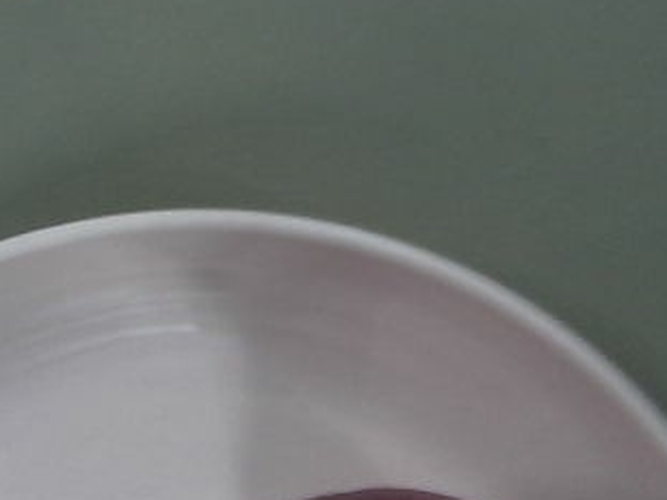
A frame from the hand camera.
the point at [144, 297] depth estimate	0.19 m
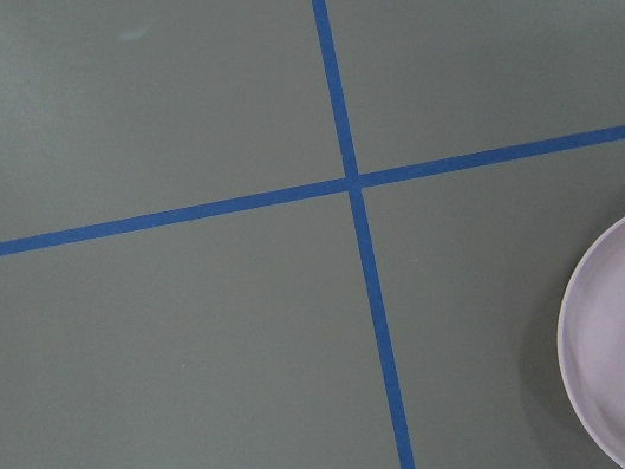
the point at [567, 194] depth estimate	0.40 m
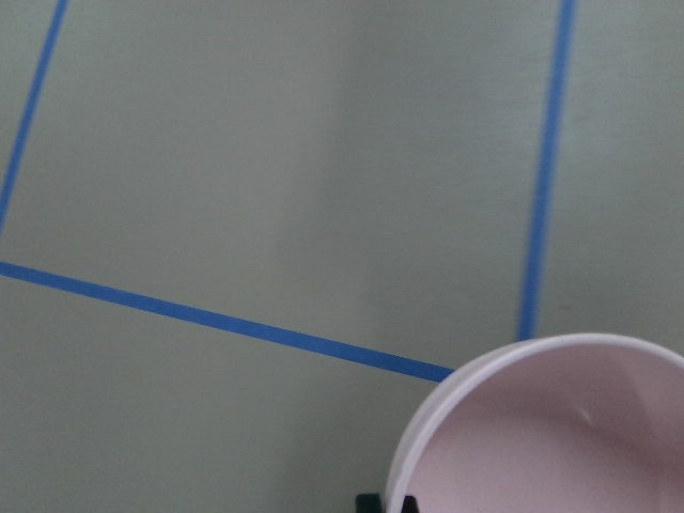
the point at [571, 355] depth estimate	0.20 m
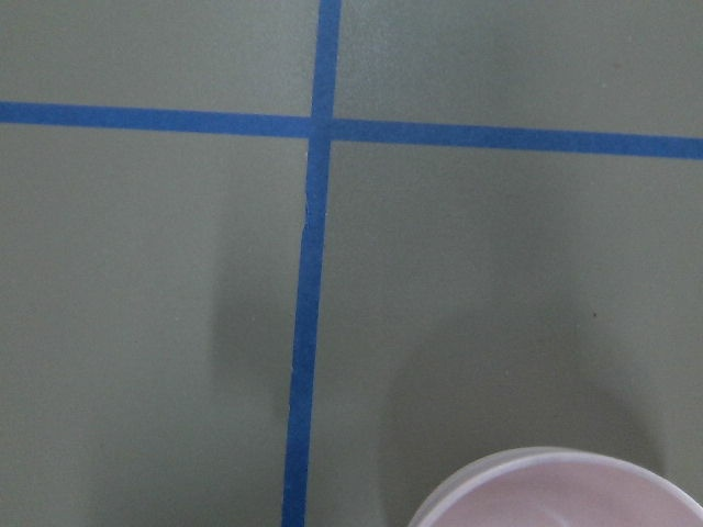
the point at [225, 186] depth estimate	0.23 m
